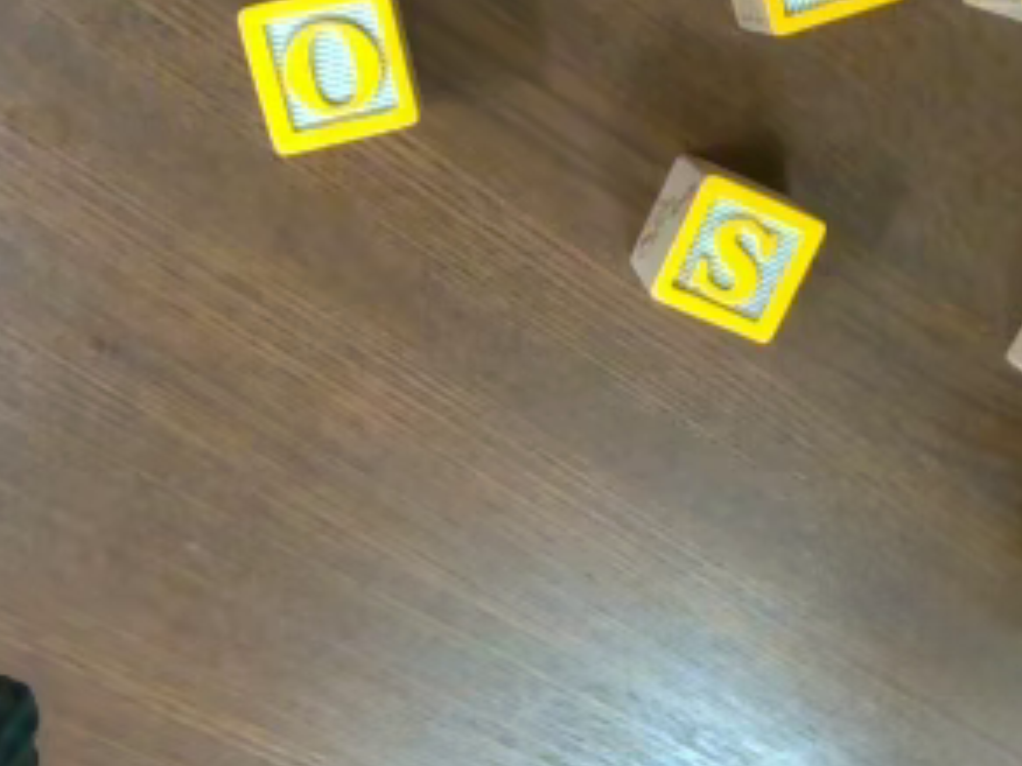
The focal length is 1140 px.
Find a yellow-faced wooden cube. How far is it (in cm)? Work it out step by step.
Position in the image: (733, 243)
Opposite edges: (692, 313), (755, 188)
Size in pixels = √((755 − 692)² + (313 − 188)²) = 140 px
True size ≈ 3.1 cm
Depth = focal length × true size ÷ size in pixels = 1140 × 3.1 ÷ 140 = 25.2 cm
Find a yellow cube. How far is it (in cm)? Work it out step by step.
Position in the image: (327, 54)
Opposite edges: (257, 84), (403, 48)
Size in pixels = √((403 − 257)² + (84 − 48)²) = 150 px
True size ≈ 3.0 cm
Depth = focal length × true size ÷ size in pixels = 1140 × 3.0 ÷ 150 = 22.8 cm
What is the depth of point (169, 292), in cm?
27.0
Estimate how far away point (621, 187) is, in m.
0.275
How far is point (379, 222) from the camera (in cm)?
27.1
